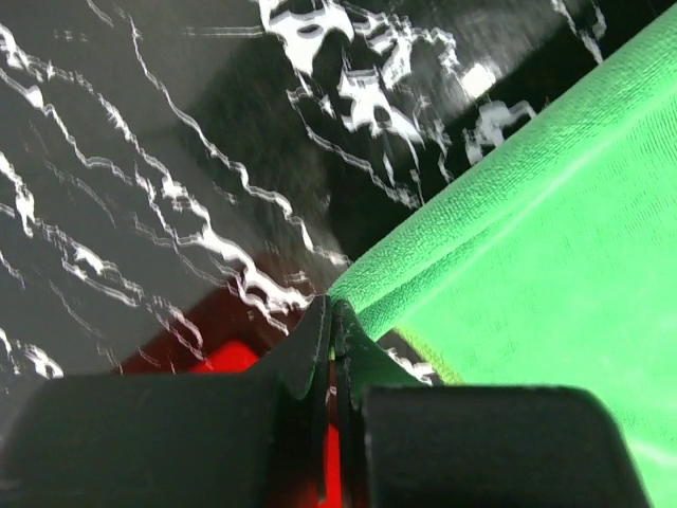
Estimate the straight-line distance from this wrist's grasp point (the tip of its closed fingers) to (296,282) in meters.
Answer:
0.062

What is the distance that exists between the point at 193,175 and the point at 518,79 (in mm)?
143

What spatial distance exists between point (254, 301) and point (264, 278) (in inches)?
0.59

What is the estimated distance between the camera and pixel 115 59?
0.560 ft

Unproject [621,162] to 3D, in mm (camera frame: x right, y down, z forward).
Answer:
(112, -38, 162)

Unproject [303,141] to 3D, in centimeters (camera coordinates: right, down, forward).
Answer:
(-1.6, -5.0, 17.7)

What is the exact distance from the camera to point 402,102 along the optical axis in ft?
0.545

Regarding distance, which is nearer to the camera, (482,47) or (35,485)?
(35,485)

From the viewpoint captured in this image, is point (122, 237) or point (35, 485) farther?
point (122, 237)

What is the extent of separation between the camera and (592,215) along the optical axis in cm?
17.2

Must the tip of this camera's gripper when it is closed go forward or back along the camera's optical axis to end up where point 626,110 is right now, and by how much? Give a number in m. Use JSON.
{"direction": "back", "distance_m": 0.027}

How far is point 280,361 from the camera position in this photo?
3.45 inches

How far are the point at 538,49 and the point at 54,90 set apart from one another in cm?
20.1

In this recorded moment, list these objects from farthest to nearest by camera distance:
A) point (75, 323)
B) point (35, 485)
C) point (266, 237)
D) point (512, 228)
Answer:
point (75, 323)
point (266, 237)
point (512, 228)
point (35, 485)

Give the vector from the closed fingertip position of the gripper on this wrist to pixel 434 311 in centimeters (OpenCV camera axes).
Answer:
(4.7, 0.7, 5.0)

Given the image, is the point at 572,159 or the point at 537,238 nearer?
the point at 572,159

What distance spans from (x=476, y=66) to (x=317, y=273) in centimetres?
11.3

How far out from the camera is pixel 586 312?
0.630 feet

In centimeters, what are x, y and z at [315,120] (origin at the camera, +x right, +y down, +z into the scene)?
(-1.0, -5.8, 17.3)

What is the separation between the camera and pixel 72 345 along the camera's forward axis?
24.3 centimetres

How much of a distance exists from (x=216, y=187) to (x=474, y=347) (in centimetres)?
14.8

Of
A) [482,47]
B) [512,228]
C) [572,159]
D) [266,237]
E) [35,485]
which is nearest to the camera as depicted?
[35,485]

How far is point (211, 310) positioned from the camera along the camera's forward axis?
0.724 ft

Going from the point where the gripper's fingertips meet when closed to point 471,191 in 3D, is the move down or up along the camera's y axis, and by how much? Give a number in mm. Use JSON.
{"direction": "up", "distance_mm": 41}

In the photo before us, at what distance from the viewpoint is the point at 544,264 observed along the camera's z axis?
0.602ft

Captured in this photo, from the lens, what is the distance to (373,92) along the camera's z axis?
6.52 inches
